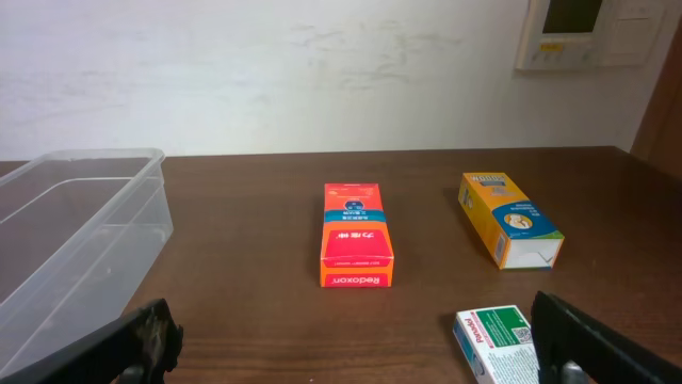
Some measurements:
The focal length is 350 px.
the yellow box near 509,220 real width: 71 mm
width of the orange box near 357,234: 65 mm
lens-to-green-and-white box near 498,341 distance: 254 mm
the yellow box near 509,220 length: 145 mm
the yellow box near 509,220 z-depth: 362 mm
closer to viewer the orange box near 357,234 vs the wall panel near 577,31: the orange box
